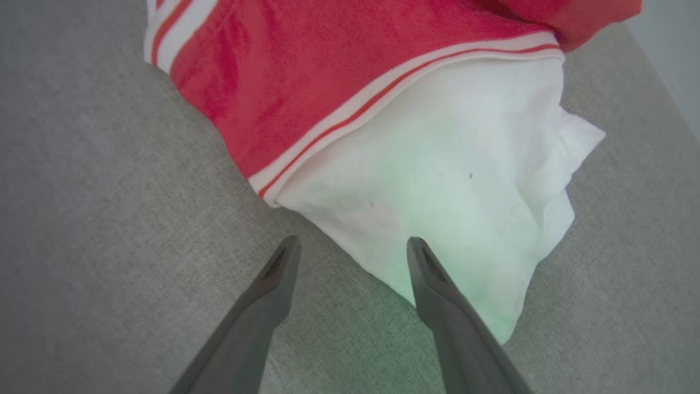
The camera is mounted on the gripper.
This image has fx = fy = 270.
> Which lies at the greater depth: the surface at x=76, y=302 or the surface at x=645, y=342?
The surface at x=645, y=342 lies farther out.
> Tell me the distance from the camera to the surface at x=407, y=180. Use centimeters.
I'd estimate 11.6 centimetres.
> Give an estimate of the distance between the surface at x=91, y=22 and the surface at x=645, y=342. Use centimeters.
Close to 34.9 centimetres.
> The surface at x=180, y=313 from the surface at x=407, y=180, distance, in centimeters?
About 11.4 centimetres apart.
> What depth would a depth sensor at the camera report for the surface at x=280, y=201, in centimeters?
Looks like 10.7 centimetres.
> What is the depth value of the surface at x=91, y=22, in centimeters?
11.8 centimetres, roughly.
